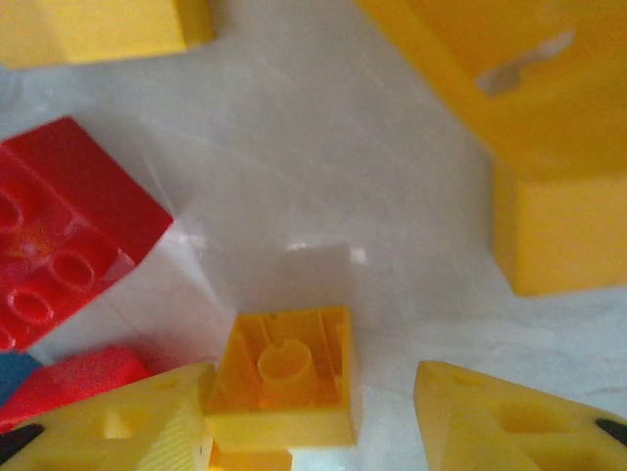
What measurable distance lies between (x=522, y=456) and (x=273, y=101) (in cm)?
7.2

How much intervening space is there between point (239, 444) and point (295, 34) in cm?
8.6

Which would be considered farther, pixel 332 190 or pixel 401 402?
pixel 401 402

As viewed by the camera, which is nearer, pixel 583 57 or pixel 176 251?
pixel 583 57

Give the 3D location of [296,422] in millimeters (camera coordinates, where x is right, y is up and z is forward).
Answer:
(-3, -39, 81)

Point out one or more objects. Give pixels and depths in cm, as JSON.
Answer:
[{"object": "upturned yellow brick", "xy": [284, 378], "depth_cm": 8.8}, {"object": "red brick", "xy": [69, 226], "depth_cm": 7.3}]

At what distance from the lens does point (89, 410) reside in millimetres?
68

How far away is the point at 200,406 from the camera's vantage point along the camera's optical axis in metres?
0.081

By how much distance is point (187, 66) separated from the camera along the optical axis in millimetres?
74

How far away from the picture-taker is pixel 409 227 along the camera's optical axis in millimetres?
88

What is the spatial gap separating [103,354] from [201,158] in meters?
0.069

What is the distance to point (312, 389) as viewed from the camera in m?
0.089

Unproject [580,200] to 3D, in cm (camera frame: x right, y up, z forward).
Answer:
(4.7, 0.6, 6.5)

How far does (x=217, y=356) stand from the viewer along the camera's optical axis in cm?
11.7

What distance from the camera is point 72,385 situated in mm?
103

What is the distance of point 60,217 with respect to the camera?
0.072 meters

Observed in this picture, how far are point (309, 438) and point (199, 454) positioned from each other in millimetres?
23
